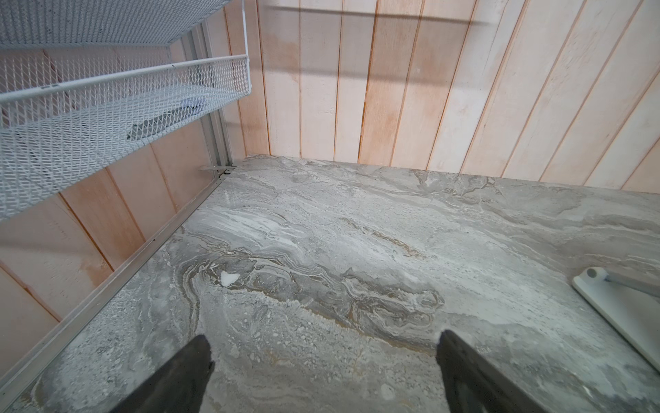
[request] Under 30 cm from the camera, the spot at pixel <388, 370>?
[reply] yes
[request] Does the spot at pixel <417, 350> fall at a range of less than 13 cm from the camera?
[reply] no
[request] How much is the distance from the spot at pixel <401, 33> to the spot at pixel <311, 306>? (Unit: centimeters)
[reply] 40
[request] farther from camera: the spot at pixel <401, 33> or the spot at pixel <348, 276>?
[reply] spot at pixel <401, 33>
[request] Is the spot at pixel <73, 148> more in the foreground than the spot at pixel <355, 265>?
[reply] yes
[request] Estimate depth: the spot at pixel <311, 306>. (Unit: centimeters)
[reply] 23
